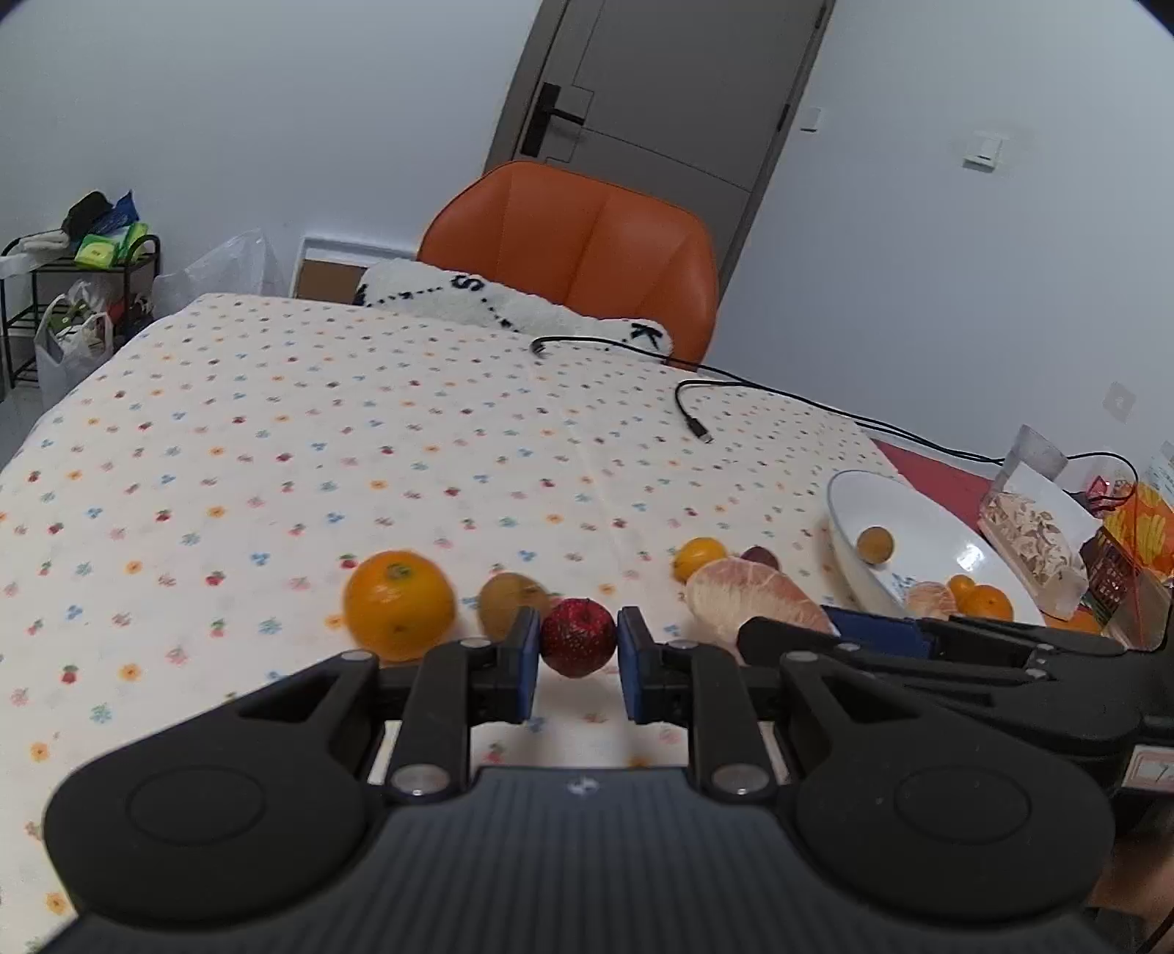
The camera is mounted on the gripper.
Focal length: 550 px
In reality, the red strawberry at column 577, row 643 is 0.020 meters wide.
The orange at column 397, row 597 appears at a camera distance of 0.164 meters.
Out of the red strawberry at column 577, row 643 and the white plate at column 935, row 548, closest to the camera is the red strawberry.
